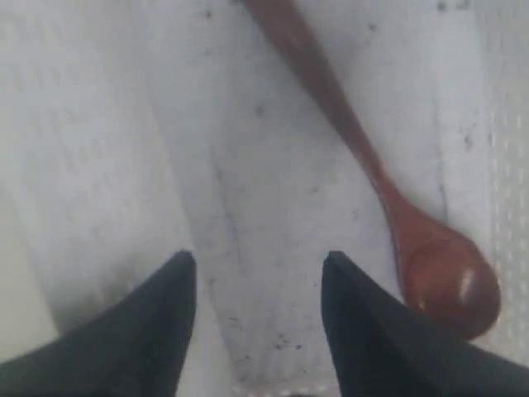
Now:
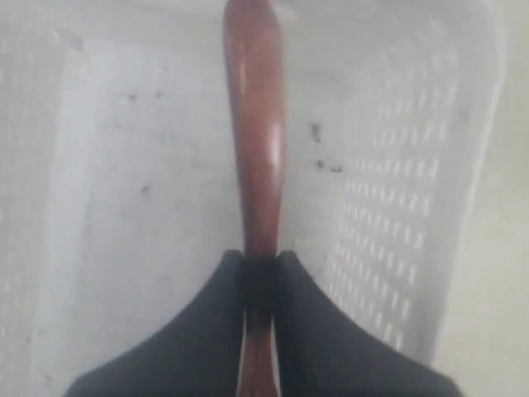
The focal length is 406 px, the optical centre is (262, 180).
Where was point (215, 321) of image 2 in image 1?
on the gripper
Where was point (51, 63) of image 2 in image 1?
out of view
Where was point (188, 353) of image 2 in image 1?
on the gripper
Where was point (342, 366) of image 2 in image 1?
on the gripper
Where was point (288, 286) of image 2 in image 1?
on the gripper
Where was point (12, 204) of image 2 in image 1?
out of view
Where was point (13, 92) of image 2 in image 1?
out of view
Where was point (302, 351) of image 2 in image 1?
on the gripper
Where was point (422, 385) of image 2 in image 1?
on the gripper
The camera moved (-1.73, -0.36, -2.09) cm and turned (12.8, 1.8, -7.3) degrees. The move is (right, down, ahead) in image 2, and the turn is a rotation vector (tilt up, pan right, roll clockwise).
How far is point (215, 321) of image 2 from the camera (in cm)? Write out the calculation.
In image 1: it moves with the camera, so can't triangulate
Depth by eye ≈ 7.8 cm
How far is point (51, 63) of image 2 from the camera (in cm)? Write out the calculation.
In image 1: out of view, so can't triangulate
Depth by eye ≈ 19.0 cm
